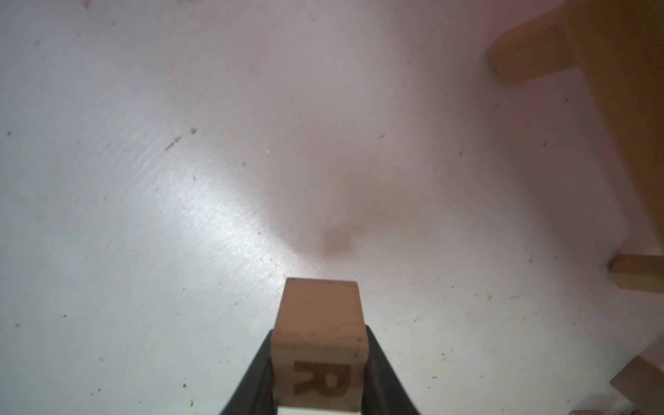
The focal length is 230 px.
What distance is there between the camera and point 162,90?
0.325 feet

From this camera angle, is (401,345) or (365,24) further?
(401,345)

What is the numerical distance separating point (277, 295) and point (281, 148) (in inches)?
3.07

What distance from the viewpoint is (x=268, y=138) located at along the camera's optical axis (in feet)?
0.356

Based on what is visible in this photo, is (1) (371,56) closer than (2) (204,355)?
Yes

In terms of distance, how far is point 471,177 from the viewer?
124 mm

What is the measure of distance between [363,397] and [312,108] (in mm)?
106

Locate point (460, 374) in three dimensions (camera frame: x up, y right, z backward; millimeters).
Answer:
(-113, 100, -168)

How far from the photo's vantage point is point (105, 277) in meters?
0.122

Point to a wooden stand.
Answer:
(611, 108)

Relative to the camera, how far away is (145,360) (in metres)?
0.140

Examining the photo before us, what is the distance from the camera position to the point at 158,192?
0.111 meters

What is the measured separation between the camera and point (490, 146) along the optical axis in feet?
0.392

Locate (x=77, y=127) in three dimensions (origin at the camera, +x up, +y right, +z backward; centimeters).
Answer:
(3.2, -10.6, -10.0)

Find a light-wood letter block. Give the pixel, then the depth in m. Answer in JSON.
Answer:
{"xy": [319, 322], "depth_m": 0.076}

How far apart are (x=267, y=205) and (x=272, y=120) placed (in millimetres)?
38

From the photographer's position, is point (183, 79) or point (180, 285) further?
point (180, 285)

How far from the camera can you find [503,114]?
115 millimetres

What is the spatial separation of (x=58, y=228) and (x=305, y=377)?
0.443 feet
